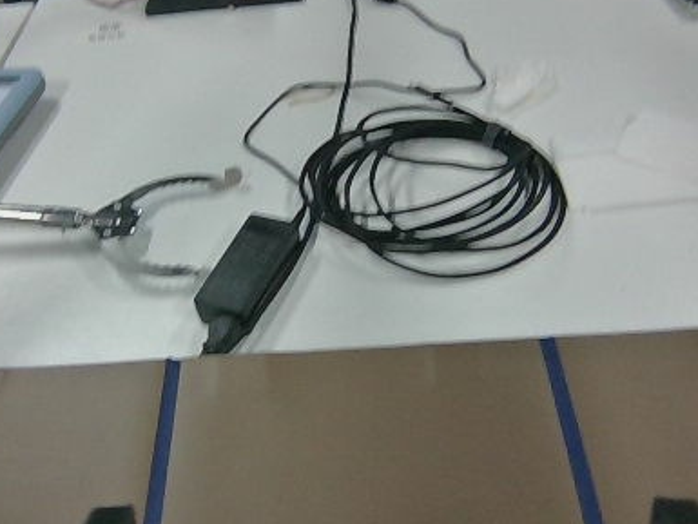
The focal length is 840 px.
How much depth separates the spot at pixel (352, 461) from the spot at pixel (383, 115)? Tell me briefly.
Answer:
Roughly 347 millimetres farther from the camera.
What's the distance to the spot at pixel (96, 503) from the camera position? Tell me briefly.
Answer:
About 481 millimetres from the camera.
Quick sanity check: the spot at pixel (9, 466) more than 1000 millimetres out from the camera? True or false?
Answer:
false
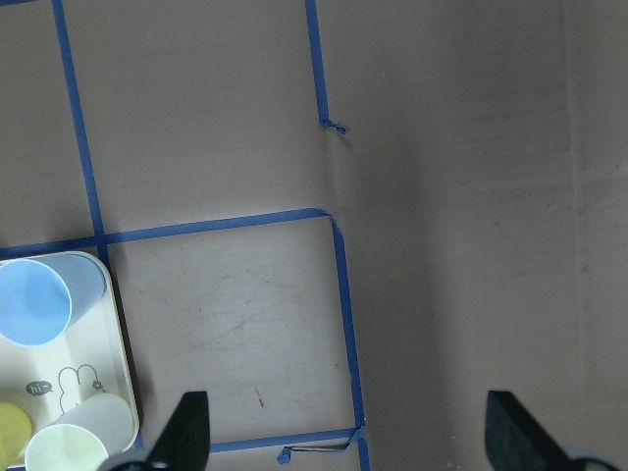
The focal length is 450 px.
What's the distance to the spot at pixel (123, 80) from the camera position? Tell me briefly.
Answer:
About 442 millimetres from the camera.
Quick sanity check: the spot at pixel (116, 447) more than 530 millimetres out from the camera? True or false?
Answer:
false
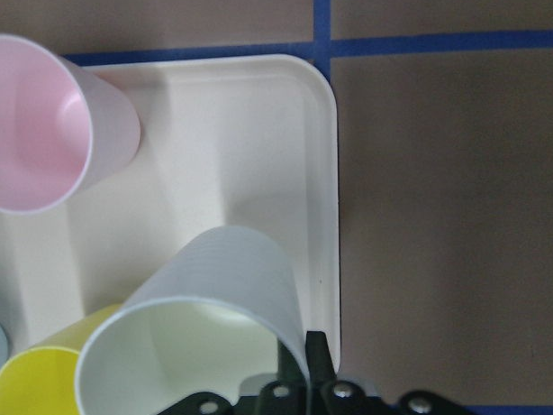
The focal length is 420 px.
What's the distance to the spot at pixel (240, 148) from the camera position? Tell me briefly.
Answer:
About 262 millimetres from the camera.
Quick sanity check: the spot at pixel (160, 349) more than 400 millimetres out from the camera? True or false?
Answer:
false
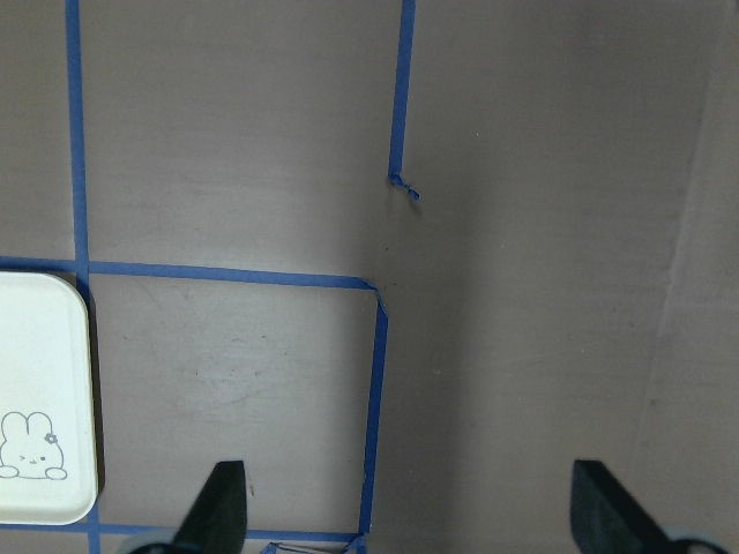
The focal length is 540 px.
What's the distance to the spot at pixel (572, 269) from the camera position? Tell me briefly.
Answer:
About 441 millimetres from the camera.
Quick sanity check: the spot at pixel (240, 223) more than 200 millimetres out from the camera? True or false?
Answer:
true
